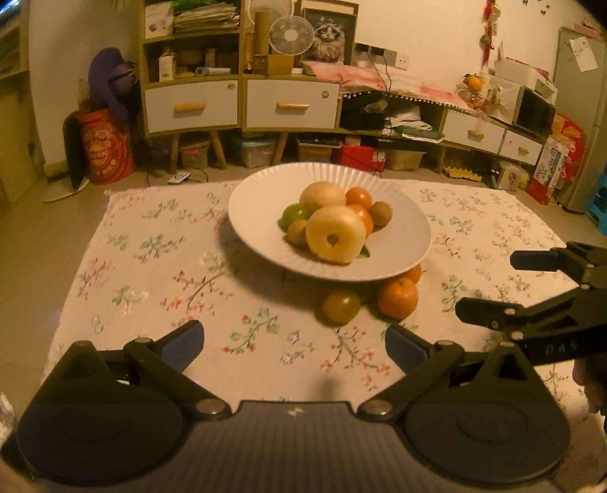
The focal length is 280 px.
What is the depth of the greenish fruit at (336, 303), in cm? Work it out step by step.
True span ≈ 2.9 cm
Endpoints: (327, 294), (352, 319)
Span in pixels = √((352 - 327)² + (319 - 294)²) = 35 px
Distance = focal length · true span / span in pixels = 280 · 2.9 / 35 = 23.2 cm
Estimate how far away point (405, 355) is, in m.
0.110
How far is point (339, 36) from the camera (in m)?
1.004
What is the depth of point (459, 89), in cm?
122.8
